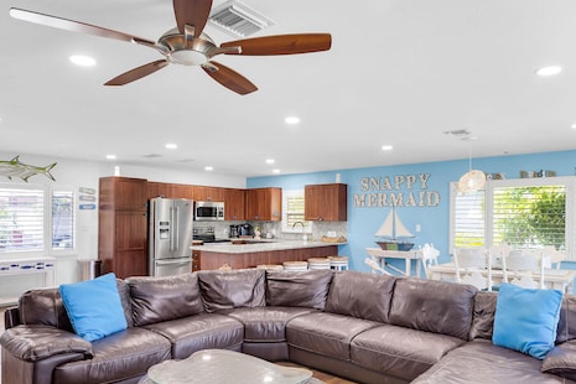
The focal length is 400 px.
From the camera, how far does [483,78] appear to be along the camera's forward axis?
2.95 metres

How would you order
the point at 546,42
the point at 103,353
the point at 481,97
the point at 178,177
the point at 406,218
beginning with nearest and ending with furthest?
the point at 546,42 < the point at 103,353 < the point at 481,97 < the point at 406,218 < the point at 178,177

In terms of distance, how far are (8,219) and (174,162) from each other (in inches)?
111

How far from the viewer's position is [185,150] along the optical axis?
20.9 ft

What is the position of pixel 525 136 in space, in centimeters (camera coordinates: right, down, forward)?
(298, -69, 485)

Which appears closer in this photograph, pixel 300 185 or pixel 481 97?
pixel 481 97

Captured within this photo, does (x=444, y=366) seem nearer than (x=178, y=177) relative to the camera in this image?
Yes

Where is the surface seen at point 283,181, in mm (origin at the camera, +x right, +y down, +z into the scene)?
(-98, -238, 9678)

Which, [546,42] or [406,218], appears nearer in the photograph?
[546,42]

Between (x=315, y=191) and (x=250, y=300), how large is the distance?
15.2 ft

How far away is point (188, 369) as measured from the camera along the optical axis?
2.39m

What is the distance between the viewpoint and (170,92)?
139 inches

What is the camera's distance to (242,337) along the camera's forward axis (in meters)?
3.65

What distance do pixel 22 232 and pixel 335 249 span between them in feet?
18.3

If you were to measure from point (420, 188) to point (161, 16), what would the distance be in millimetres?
5984

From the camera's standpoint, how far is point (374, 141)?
5.41m

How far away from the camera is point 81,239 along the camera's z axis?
7.59 m

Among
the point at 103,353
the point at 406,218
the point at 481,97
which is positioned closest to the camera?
the point at 103,353

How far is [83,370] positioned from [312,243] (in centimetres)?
528

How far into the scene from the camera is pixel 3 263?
6334mm

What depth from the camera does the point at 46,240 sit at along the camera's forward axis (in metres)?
7.18

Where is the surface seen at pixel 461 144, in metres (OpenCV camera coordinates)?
(2.41, -0.66, 5.43)

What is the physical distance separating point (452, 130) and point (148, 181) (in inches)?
232
